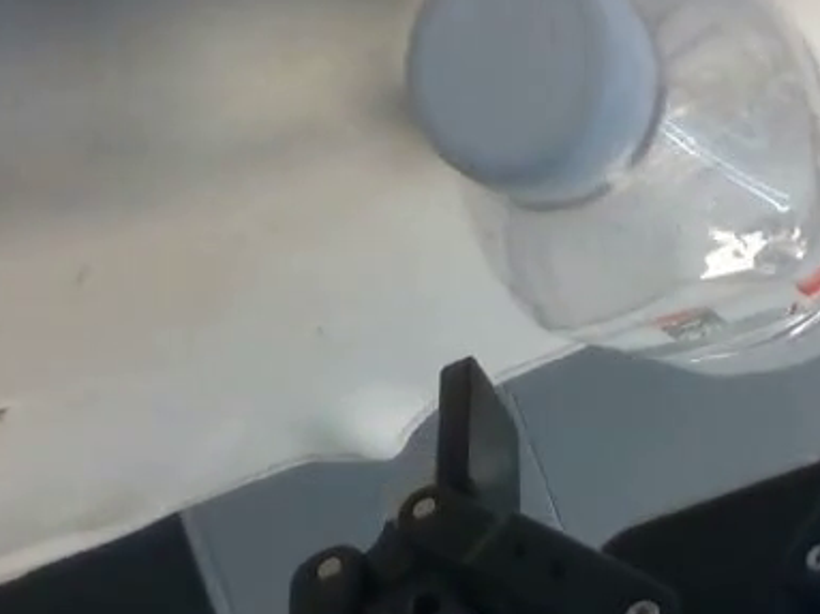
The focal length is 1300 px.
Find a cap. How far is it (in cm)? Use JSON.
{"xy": [536, 60], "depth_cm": 17.0}
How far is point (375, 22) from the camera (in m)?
0.199
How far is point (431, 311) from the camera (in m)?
0.455
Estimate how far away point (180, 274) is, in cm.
29.6
